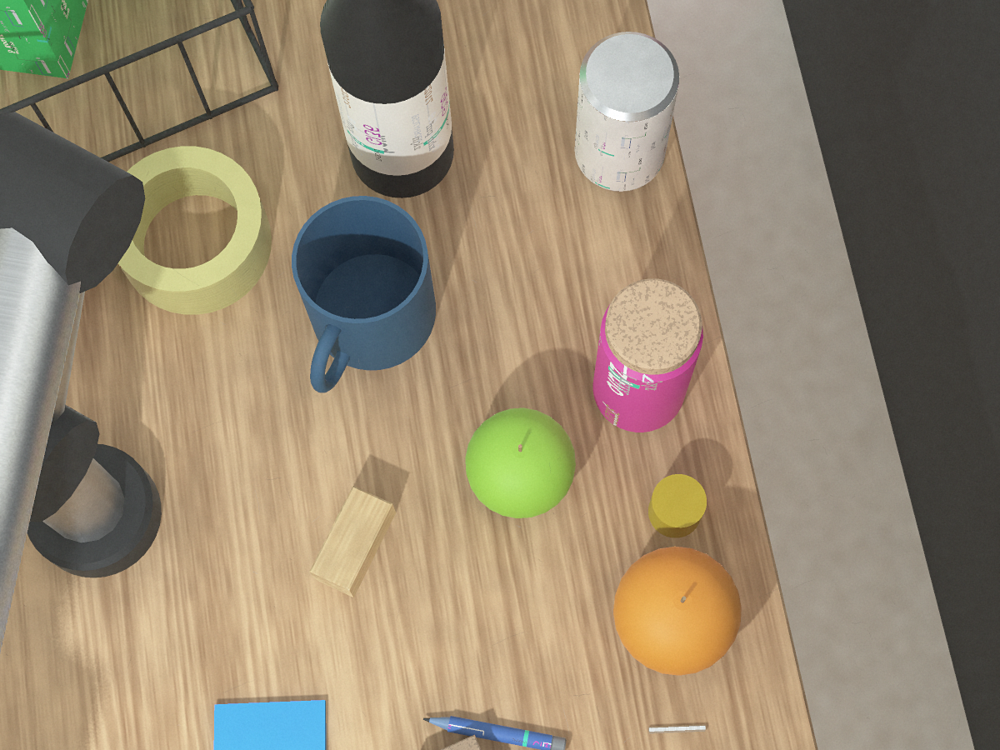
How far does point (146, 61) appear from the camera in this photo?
121.6cm

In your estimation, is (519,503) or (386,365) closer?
(519,503)

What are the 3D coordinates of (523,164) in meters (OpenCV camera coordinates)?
(0.017, -0.154, 1.186)

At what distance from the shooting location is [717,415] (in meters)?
1.128

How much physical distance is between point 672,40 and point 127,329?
985 millimetres

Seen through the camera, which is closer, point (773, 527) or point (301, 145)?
point (301, 145)

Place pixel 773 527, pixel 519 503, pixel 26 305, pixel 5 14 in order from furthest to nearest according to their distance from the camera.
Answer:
pixel 773 527 → pixel 5 14 → pixel 519 503 → pixel 26 305

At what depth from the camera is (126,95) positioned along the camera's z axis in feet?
3.963

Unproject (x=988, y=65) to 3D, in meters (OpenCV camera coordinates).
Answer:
(0.397, -0.251, 1.319)

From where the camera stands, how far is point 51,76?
121.2 centimetres

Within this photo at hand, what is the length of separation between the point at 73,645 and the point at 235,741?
0.129 m

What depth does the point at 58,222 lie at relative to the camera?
0.785 m

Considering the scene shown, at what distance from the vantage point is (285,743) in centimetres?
106.0

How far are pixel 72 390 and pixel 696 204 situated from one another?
927 mm

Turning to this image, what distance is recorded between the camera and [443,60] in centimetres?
104.7

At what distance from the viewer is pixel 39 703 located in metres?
1.076

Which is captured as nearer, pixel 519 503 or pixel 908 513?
pixel 519 503

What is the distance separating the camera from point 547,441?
41.66 inches

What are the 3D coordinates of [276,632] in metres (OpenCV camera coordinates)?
(-0.150, 0.173, 1.088)

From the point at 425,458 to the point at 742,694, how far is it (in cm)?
26.6

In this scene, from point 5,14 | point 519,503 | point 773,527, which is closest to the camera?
point 519,503

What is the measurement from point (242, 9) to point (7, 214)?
351 millimetres

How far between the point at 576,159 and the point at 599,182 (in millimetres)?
28
